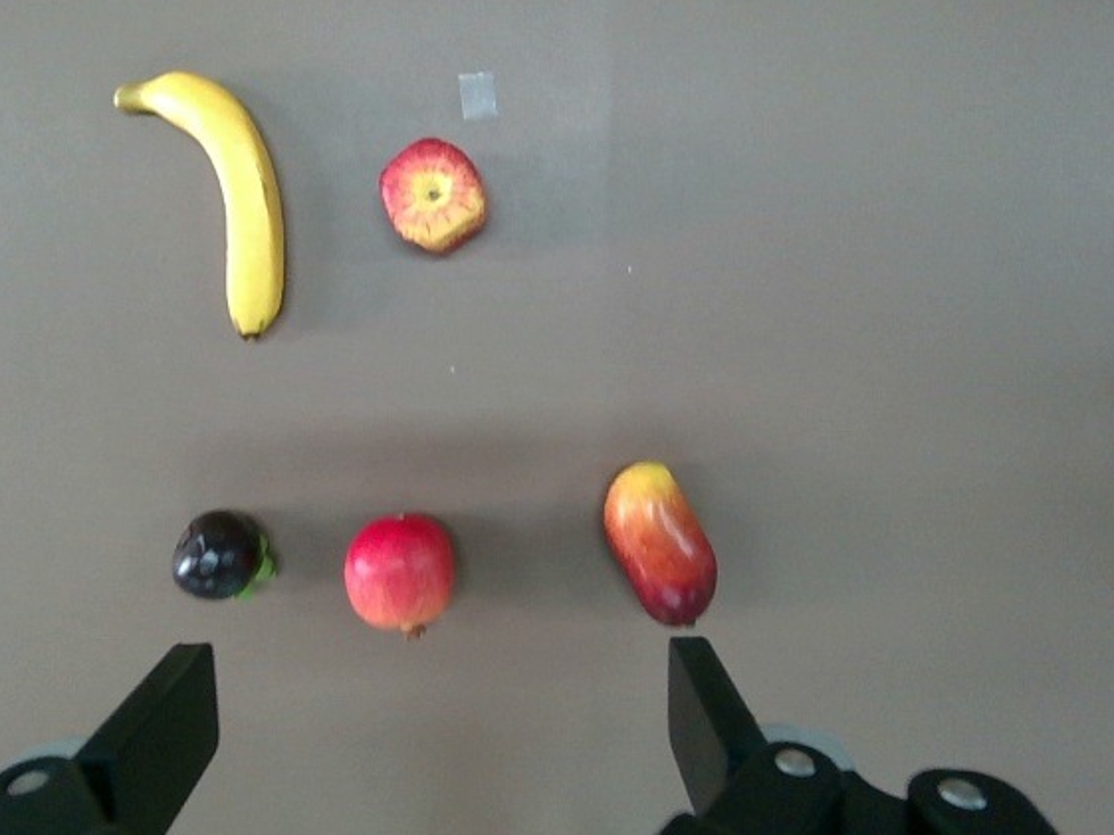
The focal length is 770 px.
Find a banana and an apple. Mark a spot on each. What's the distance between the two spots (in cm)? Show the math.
Banana: pixel (193, 102), depth ≈ 50.8 cm
Apple: pixel (431, 185), depth ≈ 48.8 cm
Difference across the image ≈ 17.1 cm
Depth difference = 50.8 − 48.8 = 2.0 cm
Straight-line distance = √(difference across the image² + depth difference²) = √(17.1² + 2.0²) = 17.2 cm
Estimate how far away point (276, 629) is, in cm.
59.3
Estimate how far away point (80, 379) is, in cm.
56.3
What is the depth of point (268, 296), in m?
0.53
